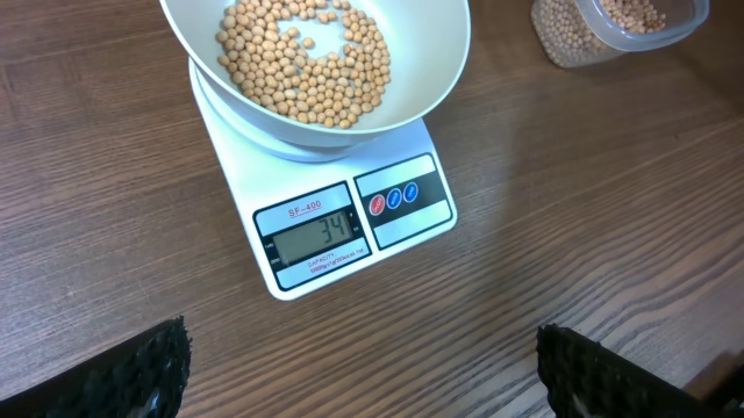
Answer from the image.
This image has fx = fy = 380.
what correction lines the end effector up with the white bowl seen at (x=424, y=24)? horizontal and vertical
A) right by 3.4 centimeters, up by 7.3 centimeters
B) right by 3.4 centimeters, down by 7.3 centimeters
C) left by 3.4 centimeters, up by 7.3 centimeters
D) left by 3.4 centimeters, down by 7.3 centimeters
A
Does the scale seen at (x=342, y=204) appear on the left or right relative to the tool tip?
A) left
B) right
A
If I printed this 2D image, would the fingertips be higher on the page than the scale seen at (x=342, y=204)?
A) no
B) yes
A
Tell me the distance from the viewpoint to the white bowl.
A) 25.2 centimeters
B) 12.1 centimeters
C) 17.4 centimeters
A
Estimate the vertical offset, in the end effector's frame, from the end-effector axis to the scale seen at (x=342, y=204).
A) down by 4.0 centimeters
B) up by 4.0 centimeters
A
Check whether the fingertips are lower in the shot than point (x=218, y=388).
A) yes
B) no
B
